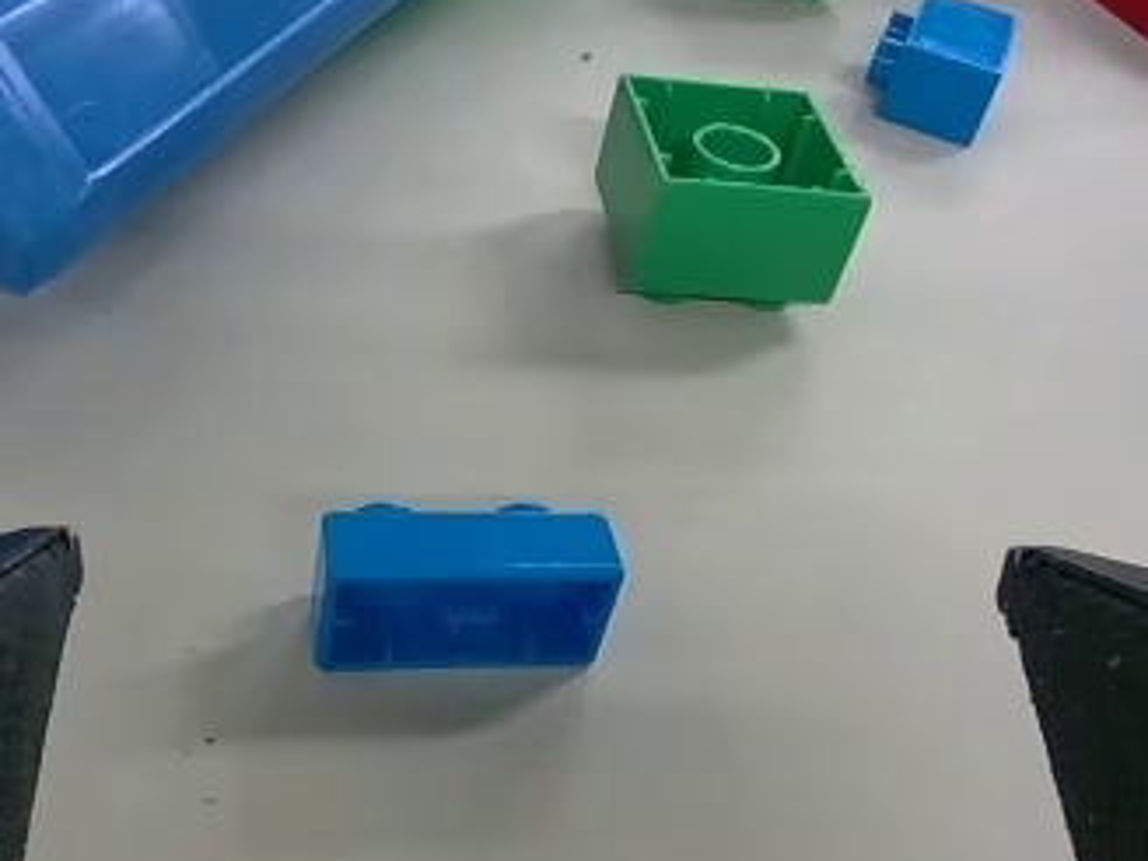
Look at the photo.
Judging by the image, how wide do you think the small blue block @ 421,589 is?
1.7 cm.
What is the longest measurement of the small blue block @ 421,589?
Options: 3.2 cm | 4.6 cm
3.2 cm
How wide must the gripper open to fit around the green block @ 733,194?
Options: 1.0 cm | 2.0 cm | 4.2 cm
4.2 cm
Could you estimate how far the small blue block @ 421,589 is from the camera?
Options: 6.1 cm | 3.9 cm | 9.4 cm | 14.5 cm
14.5 cm
